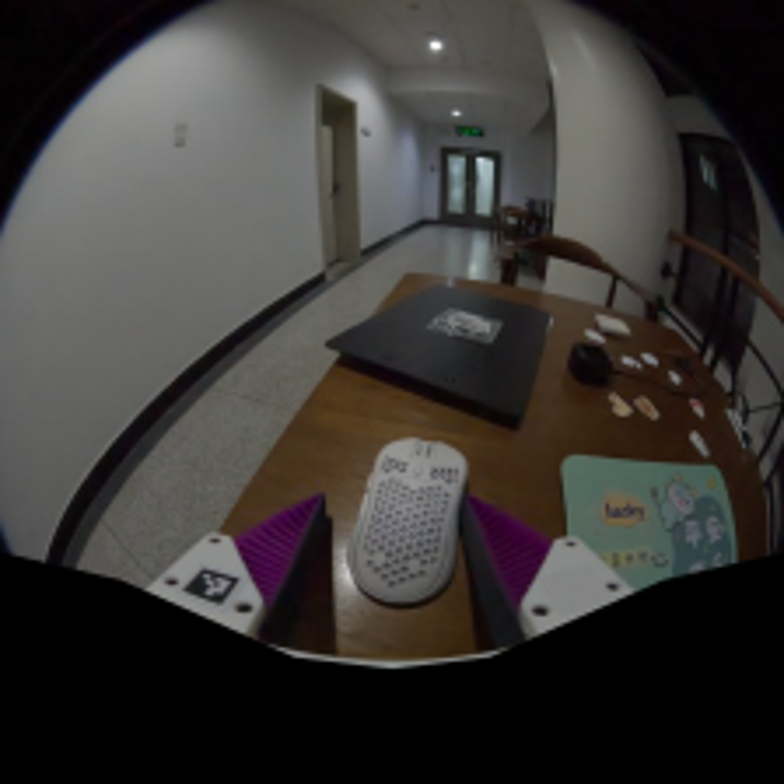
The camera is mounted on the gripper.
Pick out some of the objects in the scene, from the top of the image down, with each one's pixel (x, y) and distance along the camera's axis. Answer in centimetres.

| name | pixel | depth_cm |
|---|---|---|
| glass double door | [470, 180] | 545.3 |
| wooden chair | [540, 246] | 104.1 |
| black power adapter | [586, 362] | 30.5 |
| small sticker | [642, 404] | 28.3 |

